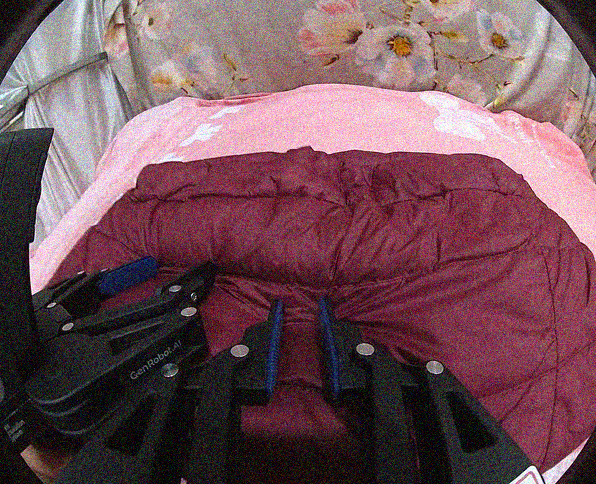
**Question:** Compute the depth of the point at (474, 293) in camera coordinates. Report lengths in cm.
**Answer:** 8.8 cm

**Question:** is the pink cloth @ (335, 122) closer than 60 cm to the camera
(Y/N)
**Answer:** Y

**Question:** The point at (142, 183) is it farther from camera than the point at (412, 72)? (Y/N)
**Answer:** N

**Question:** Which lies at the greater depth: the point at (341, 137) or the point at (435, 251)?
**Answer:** the point at (341, 137)

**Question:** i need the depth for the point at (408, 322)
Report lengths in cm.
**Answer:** 9.2 cm

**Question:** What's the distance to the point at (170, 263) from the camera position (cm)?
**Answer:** 16.1 cm

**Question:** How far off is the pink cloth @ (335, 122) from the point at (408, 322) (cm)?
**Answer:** 38.5 cm

